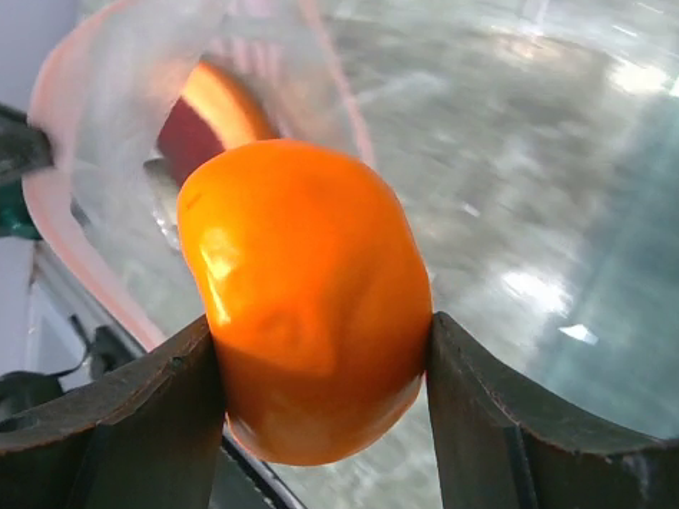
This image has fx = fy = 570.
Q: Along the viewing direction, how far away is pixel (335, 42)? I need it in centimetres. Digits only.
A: 35.6
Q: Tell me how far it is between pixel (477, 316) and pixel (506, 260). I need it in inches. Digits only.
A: 1.4
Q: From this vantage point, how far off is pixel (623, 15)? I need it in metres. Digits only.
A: 0.241
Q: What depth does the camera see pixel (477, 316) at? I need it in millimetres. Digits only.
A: 303
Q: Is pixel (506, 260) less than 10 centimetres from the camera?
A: nope
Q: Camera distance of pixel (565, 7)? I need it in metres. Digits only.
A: 0.258
